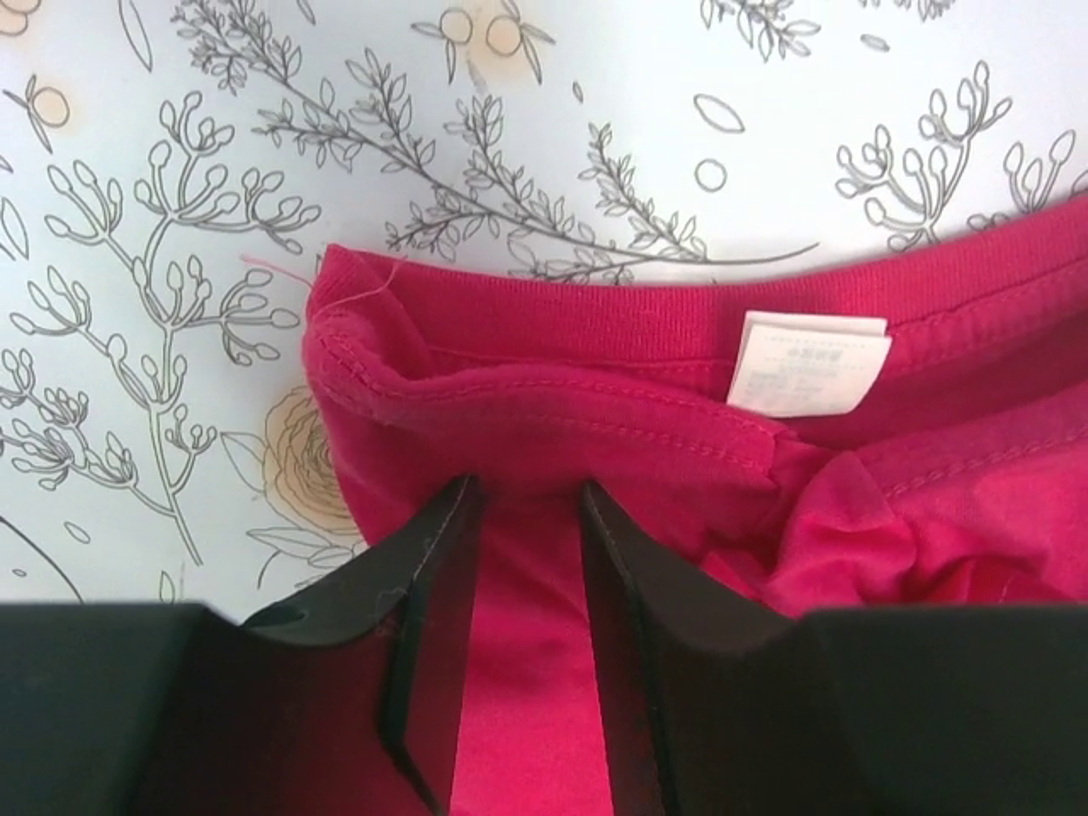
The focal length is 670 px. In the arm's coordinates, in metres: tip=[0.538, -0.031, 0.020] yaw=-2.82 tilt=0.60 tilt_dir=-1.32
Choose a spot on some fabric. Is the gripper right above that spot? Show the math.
Fabric: at (939, 493)
Going straight down, the gripper lands at: (524, 494)
Error right in the image ~ 0.079 m
Error up in the image ~ 0.009 m
Image right, in the arm's axes = (cos(yaw), sin(yaw)) = (cos(-2.82), sin(-2.82)) = (-0.949, -0.316)
Image up, in the arm's axes = (-sin(yaw), cos(yaw)) = (0.316, -0.949)
Move = error right * image right + error up * image up = 0.079 * (-0.949, -0.316) + 0.009 * (0.316, -0.949) = (-0.072, -0.034) m
Goal = tip + move = (0.538, -0.031) + (-0.072, -0.034) = (0.466, -0.065) m
Length of the move = sqrt((-0.072)**2 + (-0.034)**2) = 0.080 m
Lined up (within 0.02 m)? 0.080 >= 0.02, so no
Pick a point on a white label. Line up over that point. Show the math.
White label: at (794, 373)
Going straight down, the gripper lands at: (524, 494)
Error right in the image ~ 0.053 m
Error up in the image ~ 0.030 m
Image right, in the arm's axes = (cos(yaw), sin(yaw)) = (cos(-2.82), sin(-2.82)) = (-0.949, -0.316)
Image up, in the arm's axes = (-sin(yaw), cos(yaw)) = (0.316, -0.949)
Move = error right * image right + error up * image up = 0.053 * (-0.949, -0.316) + 0.030 * (0.316, -0.949) = (-0.041, -0.045) m
Goal = tip + move = (0.538, -0.031) + (-0.041, -0.045) = (0.497, -0.076) m
Length of the move = sqrt((-0.041)**2 + (-0.045)**2) = 0.061 m
Lined up to begin with (within 0.02 m)? 0.061 >= 0.02, so no
